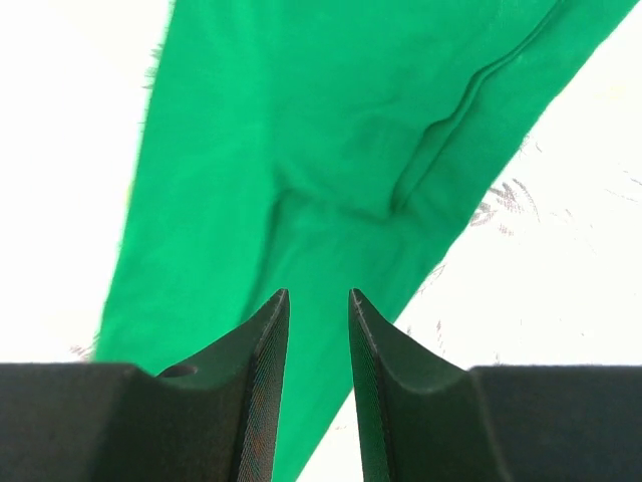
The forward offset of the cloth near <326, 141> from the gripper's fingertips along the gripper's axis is 4.7 inches.
